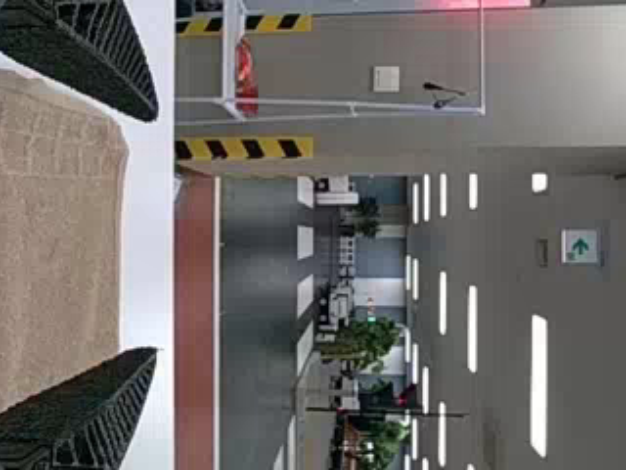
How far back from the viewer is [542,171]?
8.355 feet

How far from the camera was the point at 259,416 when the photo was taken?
437.0cm

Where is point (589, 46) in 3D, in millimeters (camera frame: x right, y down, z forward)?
(1297, -885, 1913)

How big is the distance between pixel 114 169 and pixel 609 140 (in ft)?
7.176

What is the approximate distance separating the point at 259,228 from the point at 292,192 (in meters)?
1.958

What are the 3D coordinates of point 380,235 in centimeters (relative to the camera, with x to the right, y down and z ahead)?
(161.9, 2.2, 1007.5)

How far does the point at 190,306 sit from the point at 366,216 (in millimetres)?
7750

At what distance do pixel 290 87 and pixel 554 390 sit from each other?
330.9 centimetres

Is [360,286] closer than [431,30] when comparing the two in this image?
No

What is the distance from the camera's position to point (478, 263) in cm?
593.9

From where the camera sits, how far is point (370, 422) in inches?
473.82

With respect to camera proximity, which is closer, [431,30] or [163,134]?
[163,134]

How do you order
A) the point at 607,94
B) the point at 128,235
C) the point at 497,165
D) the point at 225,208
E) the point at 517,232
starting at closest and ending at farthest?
the point at 128,235 < the point at 607,94 < the point at 497,165 < the point at 225,208 < the point at 517,232

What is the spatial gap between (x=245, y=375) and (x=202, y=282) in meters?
1.408

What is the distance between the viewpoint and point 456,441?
7022 millimetres

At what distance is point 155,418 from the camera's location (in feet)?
1.743

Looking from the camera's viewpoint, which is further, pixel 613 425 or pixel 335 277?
pixel 335 277

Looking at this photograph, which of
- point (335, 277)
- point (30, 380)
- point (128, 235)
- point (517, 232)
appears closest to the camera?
point (30, 380)

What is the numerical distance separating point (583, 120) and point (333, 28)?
127.0 centimetres

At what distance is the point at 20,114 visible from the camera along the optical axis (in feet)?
0.986

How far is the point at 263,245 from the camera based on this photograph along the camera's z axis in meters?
4.547

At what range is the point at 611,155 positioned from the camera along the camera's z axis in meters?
2.068

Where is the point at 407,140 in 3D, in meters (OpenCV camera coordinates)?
(0.458, -0.457, 2.021)
